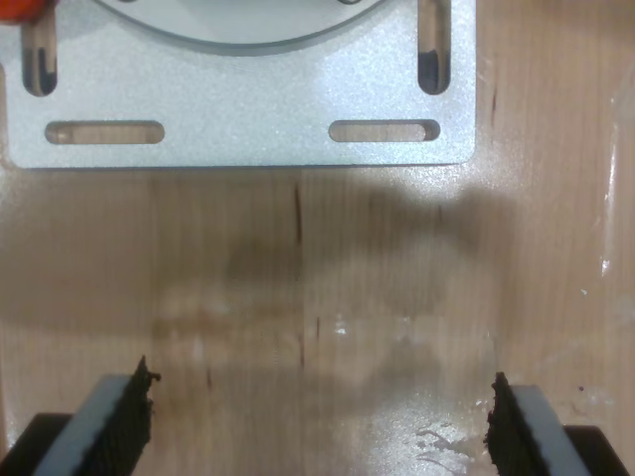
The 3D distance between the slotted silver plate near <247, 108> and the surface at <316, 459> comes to 10.0 centimetres.
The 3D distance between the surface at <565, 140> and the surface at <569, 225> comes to 2.3 centimetres.
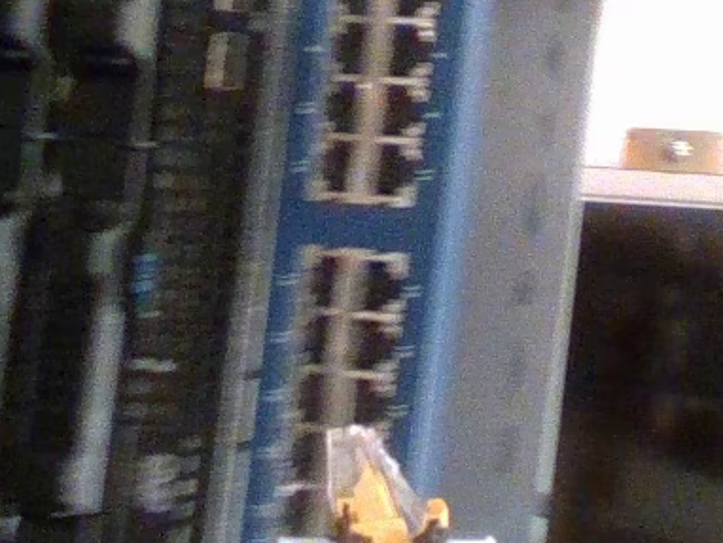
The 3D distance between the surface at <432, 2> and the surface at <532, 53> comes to 7.9 centimetres.
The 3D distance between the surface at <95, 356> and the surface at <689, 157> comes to 159.6 centimetres.
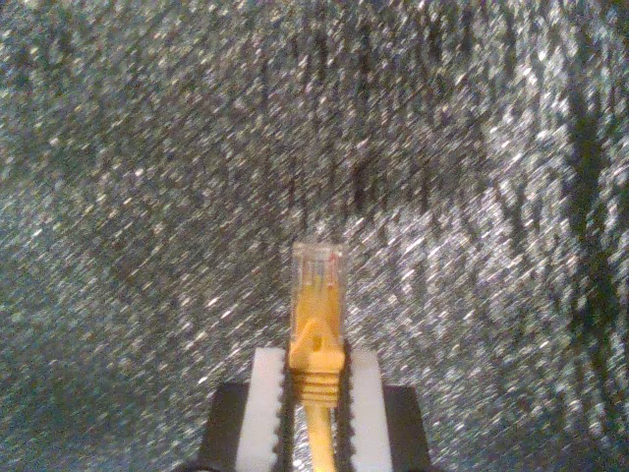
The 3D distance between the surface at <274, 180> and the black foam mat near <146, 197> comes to 6.1 centimetres.
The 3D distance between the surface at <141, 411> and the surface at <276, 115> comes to 16.7 centimetres.
